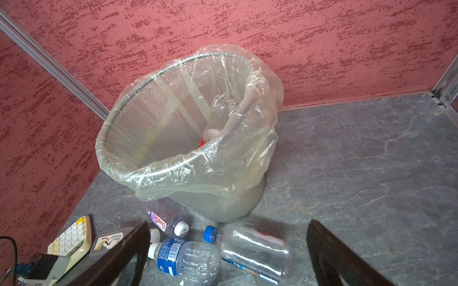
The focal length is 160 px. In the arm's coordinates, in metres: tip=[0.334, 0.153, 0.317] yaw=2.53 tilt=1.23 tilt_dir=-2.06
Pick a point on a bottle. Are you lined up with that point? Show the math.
Bottle: pixel (260, 253)
Spot straight below the gripper: (275, 272)
Error right in the picture ≈ -0.021 m
Error up in the picture ≈ 0.025 m
Picture right, in the arm's axes = (cos(yaw), sin(yaw)) = (cos(2.53), sin(2.53)) = (-0.819, 0.574)
Picture up, in the arm's axes = (-sin(yaw), cos(yaw)) = (-0.574, -0.819)
Move = error right × picture right + error up × picture up = -0.021 × (-0.819, 0.574) + 0.025 × (-0.574, -0.819) = (0.003, -0.033) m
Target = tip + move = (0.334, 0.153) + (0.003, -0.033) = (0.337, 0.120) m
Distance to move = √(0.003² + (-0.033)²) = 0.033 m
Lined up (within 0.02 m)? 0.033 ≥ 0.02, so no
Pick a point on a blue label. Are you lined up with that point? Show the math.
Blue label: pixel (170, 246)
Spot straight below the gripper: (275, 272)
Error right in the picture ≈ -0.207 m
Error up in the picture ≈ 0.048 m
Picture right, in the arm's axes = (cos(yaw), sin(yaw)) = (cos(2.53), sin(2.53)) = (-0.819, 0.574)
Picture up, in the arm's axes = (-sin(yaw), cos(yaw)) = (-0.574, -0.819)
Move = error right × picture right + error up × picture up = -0.207 × (-0.819, 0.574) + 0.048 × (-0.574, -0.819) = (0.142, -0.158) m
Target = tip + move = (0.334, 0.153) + (0.142, -0.158) = (0.476, -0.005) m
Distance to move = √(0.142² + (-0.158)²) = 0.212 m
Lined up (within 0.02 m)? 0.212 ≥ 0.02, so no
